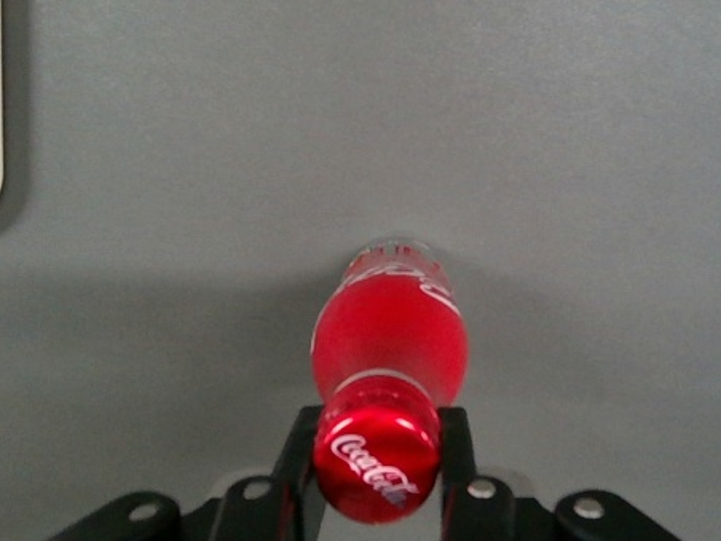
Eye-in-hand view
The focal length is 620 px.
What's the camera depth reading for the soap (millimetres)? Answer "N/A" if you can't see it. N/A
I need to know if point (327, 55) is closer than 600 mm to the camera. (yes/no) Yes
